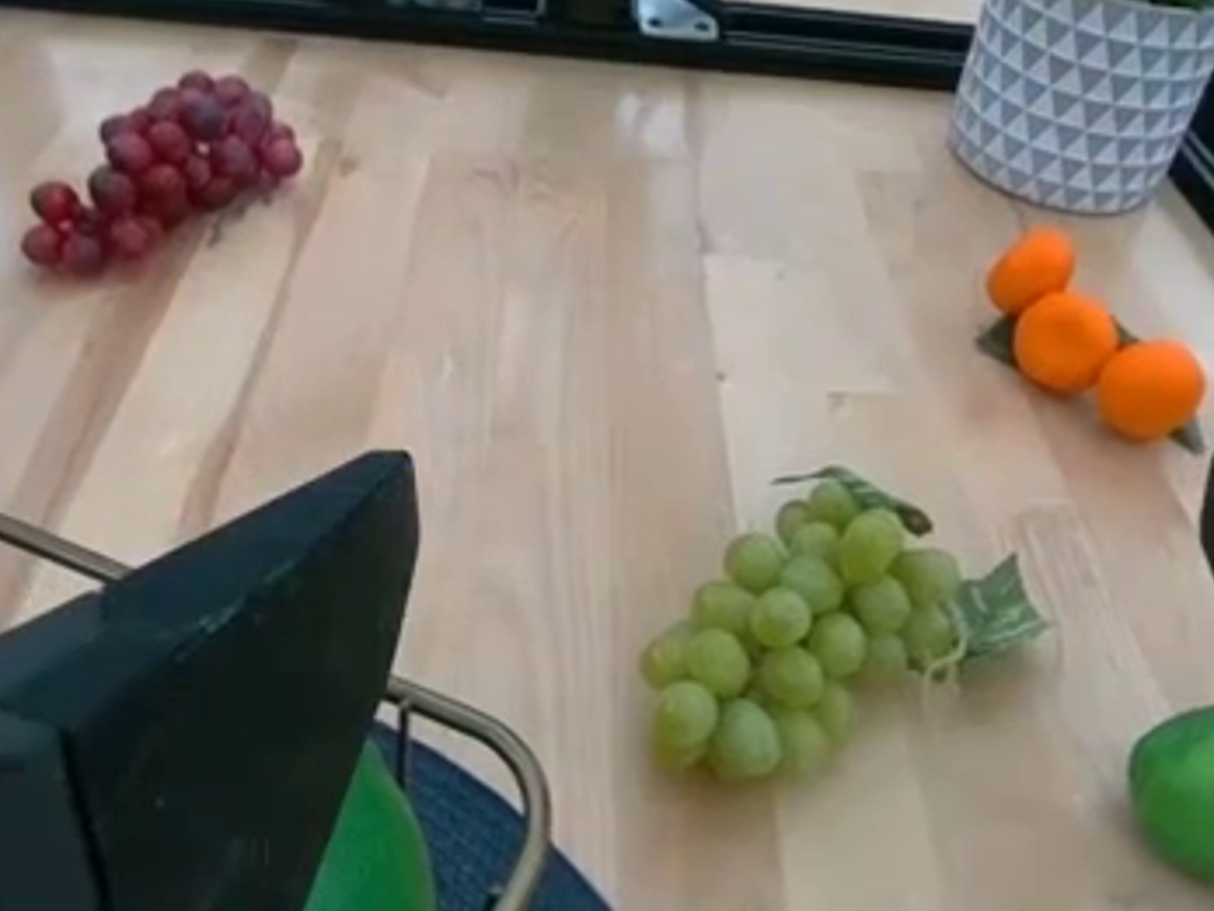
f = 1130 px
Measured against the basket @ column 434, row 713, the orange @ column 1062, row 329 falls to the right in the image.
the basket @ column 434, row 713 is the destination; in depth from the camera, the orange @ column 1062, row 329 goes closer
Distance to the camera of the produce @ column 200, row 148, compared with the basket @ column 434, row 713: farther.
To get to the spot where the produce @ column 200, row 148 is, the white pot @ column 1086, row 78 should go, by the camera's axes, 0.432 meters to the left, 0.047 meters down and 0.077 meters back.
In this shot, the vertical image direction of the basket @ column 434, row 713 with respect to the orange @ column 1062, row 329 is down.
